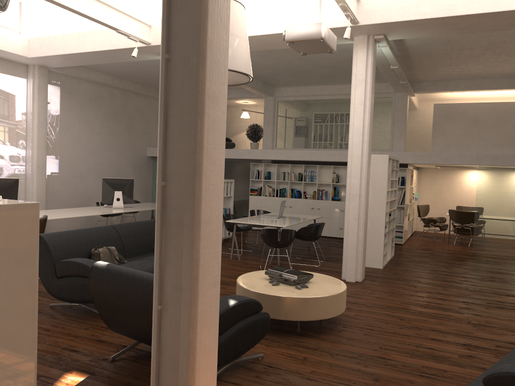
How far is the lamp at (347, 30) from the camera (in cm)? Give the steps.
Edge pixels: (349, 18), (344, 38)
Actual span ≈ 36.4 cm
Span in the image = √((349 - 344)² + (38 - 18)²) = 21 px
Focal length ≈ 450 px
Distance = focal length × actual span / span in the image = 450 × 36.4 / 21 = 780.0 cm
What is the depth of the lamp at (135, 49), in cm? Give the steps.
Edge pixels: (137, 41), (132, 56)
Actual span ≈ 35.4 cm
Span in the image = √((137 - 132)² + (56 - 41)²) = 16 px
Distance = focal length × actual span / span in the image = 450 × 35.4 / 16 = 995.6 cm
